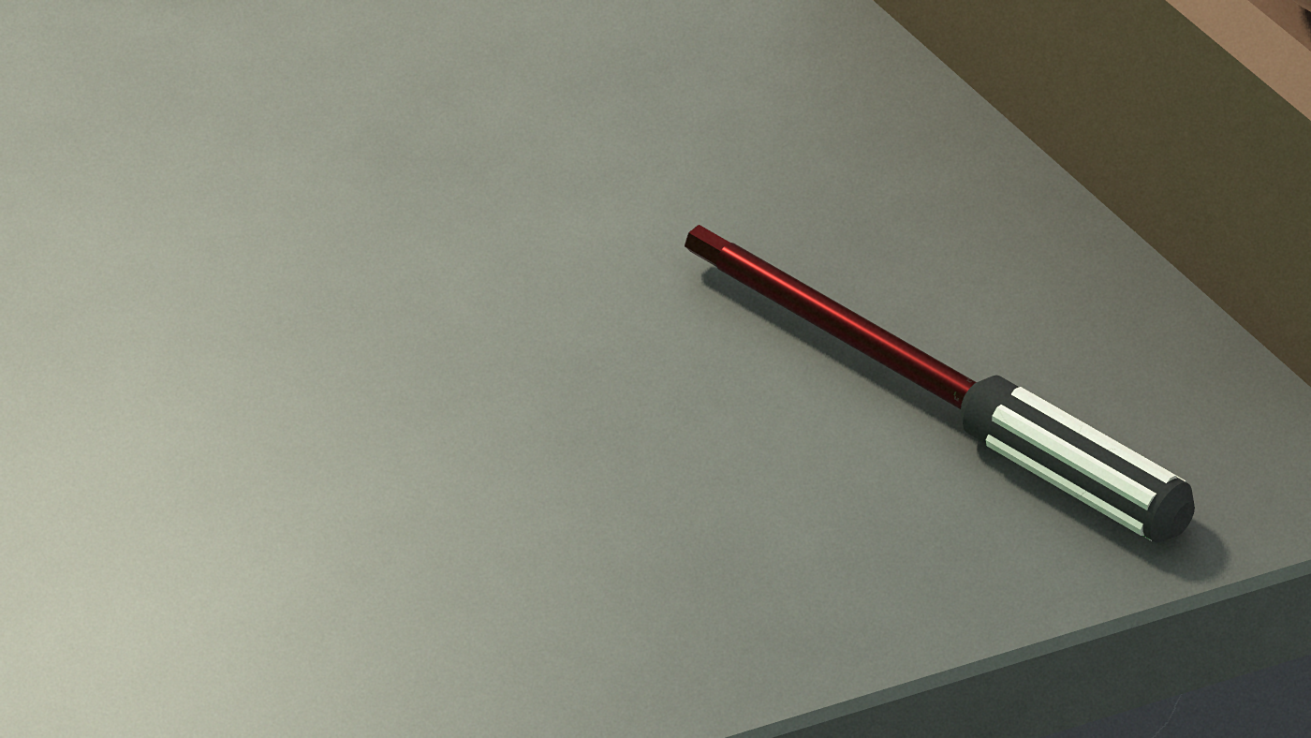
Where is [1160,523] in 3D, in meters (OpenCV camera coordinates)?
(0.105, 0.032, 0.962)

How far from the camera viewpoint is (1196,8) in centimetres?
97.7

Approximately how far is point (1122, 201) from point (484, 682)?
19.2 centimetres

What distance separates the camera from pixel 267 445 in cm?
100.9

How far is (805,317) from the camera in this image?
1015 mm

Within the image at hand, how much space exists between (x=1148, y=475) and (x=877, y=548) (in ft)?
0.194

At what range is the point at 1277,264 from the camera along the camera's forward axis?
38.92 inches

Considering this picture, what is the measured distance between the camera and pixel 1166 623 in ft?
3.150

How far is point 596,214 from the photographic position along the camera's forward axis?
1054mm

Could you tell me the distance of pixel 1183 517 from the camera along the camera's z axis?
3.165 ft

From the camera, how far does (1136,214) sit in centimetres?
103.4

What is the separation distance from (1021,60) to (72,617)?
0.251 metres

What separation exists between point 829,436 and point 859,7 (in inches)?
5.60

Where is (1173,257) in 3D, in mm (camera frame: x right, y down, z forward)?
(116, -25, 1028)

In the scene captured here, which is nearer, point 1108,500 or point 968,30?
point 1108,500

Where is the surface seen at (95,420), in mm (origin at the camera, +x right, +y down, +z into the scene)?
(-123, 11, 1017)

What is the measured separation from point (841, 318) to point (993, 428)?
47 millimetres

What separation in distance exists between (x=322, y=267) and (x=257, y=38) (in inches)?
3.26

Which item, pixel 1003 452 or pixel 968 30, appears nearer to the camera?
pixel 1003 452

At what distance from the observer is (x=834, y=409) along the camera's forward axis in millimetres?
1005
